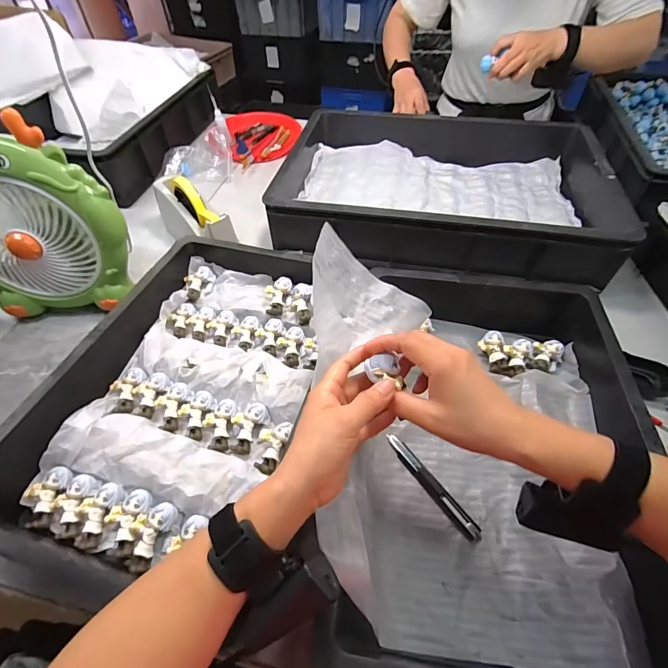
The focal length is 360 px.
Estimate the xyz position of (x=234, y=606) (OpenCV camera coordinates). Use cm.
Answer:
(-6.8, 18.7, 25.0)

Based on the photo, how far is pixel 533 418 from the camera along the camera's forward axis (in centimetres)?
27.8

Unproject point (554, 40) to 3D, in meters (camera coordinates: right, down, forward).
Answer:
(0.394, -0.524, 0.649)

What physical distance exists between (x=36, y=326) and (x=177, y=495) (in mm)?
424

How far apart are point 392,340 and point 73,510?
379 mm

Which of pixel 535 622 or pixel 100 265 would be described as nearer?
pixel 535 622

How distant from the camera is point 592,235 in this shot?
1.741 feet

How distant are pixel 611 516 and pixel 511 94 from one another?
97.5 cm

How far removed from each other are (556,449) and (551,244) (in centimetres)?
40.5

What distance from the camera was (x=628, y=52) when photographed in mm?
691

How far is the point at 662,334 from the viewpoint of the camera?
564mm

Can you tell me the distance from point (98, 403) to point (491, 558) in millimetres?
489

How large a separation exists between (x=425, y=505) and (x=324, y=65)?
223.1 cm

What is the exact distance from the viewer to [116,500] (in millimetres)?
388

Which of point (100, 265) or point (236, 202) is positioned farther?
point (236, 202)

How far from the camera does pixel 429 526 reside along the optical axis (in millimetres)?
396

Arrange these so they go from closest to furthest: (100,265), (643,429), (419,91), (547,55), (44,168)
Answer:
(643,429) → (44,168) → (100,265) → (547,55) → (419,91)

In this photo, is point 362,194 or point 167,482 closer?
point 167,482

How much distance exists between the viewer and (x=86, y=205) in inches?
18.68

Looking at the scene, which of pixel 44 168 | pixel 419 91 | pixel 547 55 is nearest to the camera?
pixel 44 168

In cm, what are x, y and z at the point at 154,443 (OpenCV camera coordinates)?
(-20.8, 12.7, 42.1)

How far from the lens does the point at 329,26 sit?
5.838ft

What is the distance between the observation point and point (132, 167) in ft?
2.596
